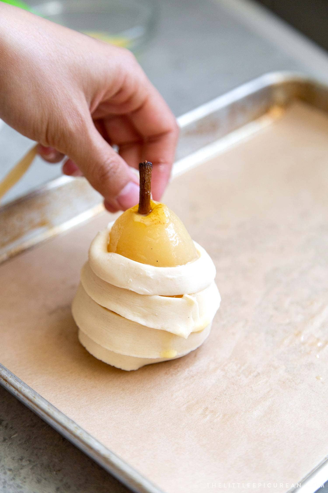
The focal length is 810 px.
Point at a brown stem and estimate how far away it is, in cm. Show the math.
Location: (145, 187)
Opposite edges: (144, 214), (145, 160)
Span in the image = sqrt((145 - 144)**2 + (214 - 160)**2) = 54 px
Real span ~ 2.7 cm
Distance from the camera = focal length * real span / span in the image = 810 * 2.7 / 54 = 40.5 cm
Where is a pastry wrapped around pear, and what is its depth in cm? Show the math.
Location: (145, 288)
Opposite edges: (133, 368), (150, 162)
Span in the image = sqrt((150 - 133)**2 + (368 - 162)**2) = 207 px
Real span ~ 10.9 cm
Distance from the camera = focal length * real span / span in the image = 810 * 10.9 / 207 = 42.7 cm
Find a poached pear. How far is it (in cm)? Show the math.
Location: (152, 231)
Opposite edges: (139, 165), (173, 265)
Span in the image = sqrt((173 - 139)**2 + (265 - 165)**2) = 106 px
Real span ~ 5.6 cm
Distance from the camera = focal length * real span / span in the image = 810 * 5.6 / 106 = 42.8 cm
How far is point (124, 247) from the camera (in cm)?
42.6
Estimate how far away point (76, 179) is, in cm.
56.0
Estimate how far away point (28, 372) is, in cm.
43.8
